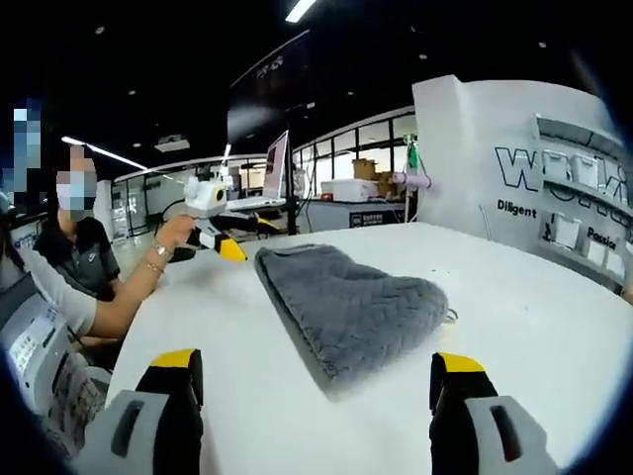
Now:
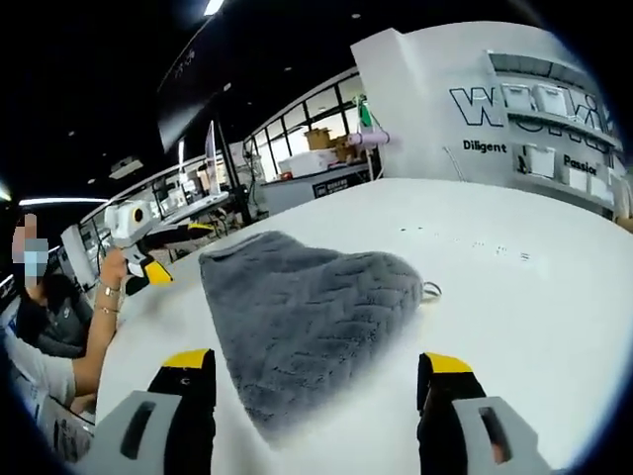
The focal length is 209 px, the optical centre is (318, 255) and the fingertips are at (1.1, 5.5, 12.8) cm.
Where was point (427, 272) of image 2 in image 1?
[450, 304]
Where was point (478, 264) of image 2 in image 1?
[488, 307]
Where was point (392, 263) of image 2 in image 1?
[431, 287]
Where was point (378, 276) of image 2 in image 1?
[421, 293]
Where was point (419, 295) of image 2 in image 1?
[444, 314]
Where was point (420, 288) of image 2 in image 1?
[446, 310]
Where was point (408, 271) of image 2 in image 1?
[442, 295]
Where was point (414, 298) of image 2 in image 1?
[442, 314]
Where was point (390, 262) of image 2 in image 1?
[430, 286]
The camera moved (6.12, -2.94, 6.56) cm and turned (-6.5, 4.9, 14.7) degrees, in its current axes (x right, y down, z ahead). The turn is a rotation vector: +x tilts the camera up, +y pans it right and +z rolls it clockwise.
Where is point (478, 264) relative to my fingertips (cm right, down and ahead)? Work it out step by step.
Same point in image 1: (488, 307)
Lens distortion: large, but it mostly cancels out here
Without the rotation = (488, 307) rotated by (6.5, -4.9, -14.7) degrees = (463, 241)
Shift in y = 241 - 264 = -23 px
Pixels from centre = 241 - 255 = -14 px
Depth = (focal length · move down - pixels from centre · move ahead) / shift = (209 · (-2.94) - (-14) · 6.56) / (-23) = (-614.46 - (-91.84)) / (-23) = -522.62 / (-23) = 22.7 cm
Right of the camera ≈ 22.2 cm
Down from the camera ≈ 1.3 cm
From the fingertips = (right, down, depth) - fingertips = (22.2, 1.3, 22.7) - (1.1, 5.5, 12.8) = (21.1, -4.2, 9.9) cm
Between the fingers? no
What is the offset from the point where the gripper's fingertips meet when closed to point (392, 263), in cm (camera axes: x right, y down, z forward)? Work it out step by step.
Same point in image 1: (431, 287)
Lens distortion: large, but it mostly cancels out here
Without the rotation = (431, 287) rotated by (6.5, -4.9, -14.7) degrees = (410, 236)
Shift in y = 236 - 263 = -27 px
Pixels from centre = 236 - 255 = -19 px
Depth = (focal length · move down - pixels from centre · move ahead) / shift = (209 · (-2.94) - (-19) · 6.56) / (-27) = (-614.46 - (-124.64)) / (-27) = -489.82 / (-27) = 18.1 cm
Right of the camera ≈ 6.7 cm
Down from the camera ≈ 0.8 cm
From the fingertips = (right, down, depth) - fingertips = (6.7, 0.8, 18.1) - (1.1, 5.5, 12.8) = (5.6, -4.7, 5.3) cm
Between the fingers? no
